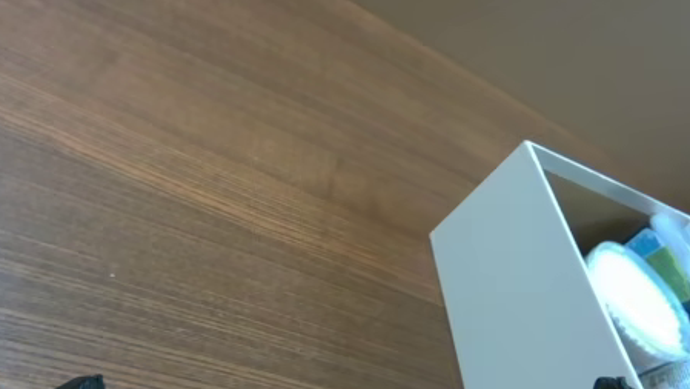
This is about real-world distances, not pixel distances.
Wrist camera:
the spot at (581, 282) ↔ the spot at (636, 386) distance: 5.5 centimeters
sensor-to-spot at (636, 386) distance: 20.1 centimeters
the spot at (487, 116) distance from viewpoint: 56.9 centimeters
